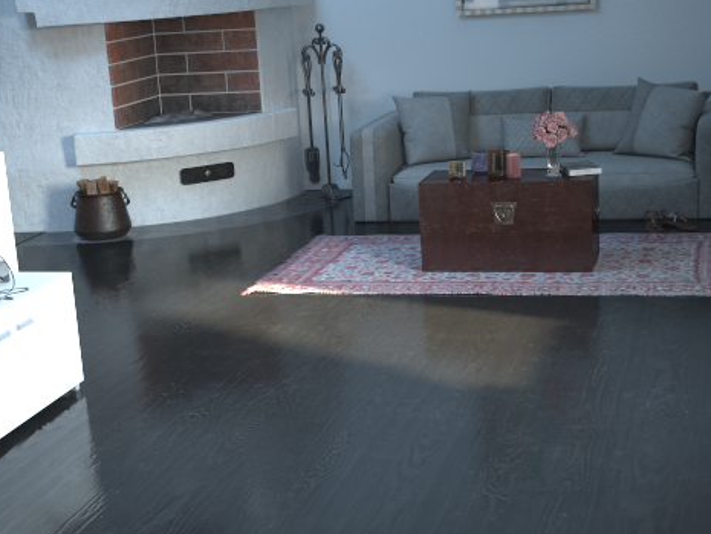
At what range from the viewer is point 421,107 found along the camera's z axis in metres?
9.02

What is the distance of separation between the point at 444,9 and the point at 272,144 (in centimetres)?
154

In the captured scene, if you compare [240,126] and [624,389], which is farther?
[240,126]

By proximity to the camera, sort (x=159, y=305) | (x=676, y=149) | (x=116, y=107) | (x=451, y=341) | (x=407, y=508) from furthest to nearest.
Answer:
(x=116, y=107), (x=676, y=149), (x=159, y=305), (x=451, y=341), (x=407, y=508)

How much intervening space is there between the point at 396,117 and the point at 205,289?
2528 millimetres

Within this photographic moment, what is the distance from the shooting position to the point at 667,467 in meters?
4.48

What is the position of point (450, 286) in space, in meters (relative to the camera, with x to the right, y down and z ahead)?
(0.49, 0.10, 7.04)

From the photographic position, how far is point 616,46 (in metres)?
9.50

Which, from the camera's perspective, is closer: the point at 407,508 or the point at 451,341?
the point at 407,508

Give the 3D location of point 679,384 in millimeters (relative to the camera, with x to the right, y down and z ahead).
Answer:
(1264, 461, 5309)

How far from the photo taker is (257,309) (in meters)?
6.84

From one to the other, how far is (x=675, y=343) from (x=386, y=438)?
1.60 m

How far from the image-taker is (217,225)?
30.0 ft

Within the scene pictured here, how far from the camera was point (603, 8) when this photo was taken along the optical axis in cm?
947

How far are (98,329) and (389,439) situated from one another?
226cm

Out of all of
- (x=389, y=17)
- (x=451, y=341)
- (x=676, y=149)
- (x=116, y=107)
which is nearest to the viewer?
(x=451, y=341)

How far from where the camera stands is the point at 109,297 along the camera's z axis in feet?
23.9

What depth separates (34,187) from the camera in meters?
9.24

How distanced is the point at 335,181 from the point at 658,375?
5104 mm

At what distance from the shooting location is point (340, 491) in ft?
14.5

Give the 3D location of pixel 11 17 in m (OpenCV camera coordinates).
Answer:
(-2.30, -1.66, 9.08)

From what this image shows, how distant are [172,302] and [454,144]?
2.65m

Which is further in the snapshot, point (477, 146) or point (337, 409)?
point (477, 146)
